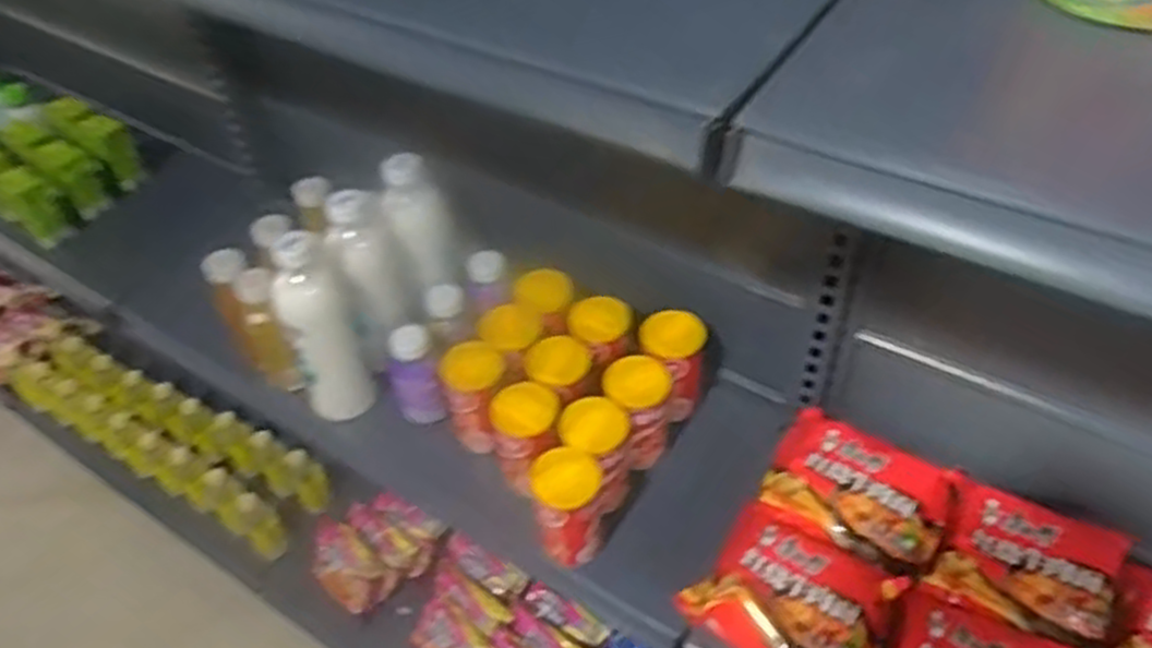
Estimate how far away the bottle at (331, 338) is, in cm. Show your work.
Edges: (285, 235), (353, 419)
Actual size ≈ 22.4 cm
Apparent size = √((353 − 285)² + (419 − 235)²) = 196 px
Focal length ≈ 840 px
Depth = focal length × actual size ÷ apparent size = 840 × 22.4 ÷ 196 = 96.0 cm
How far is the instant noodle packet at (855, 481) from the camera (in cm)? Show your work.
Edges: (774, 451), (944, 534)
Actual size ≈ 18.8 cm
Apparent size = √((944 − 774)² + (534 − 451)²) = 189 px
Depth = focal length × actual size ÷ apparent size = 840 × 18.8 ÷ 189 = 83.6 cm
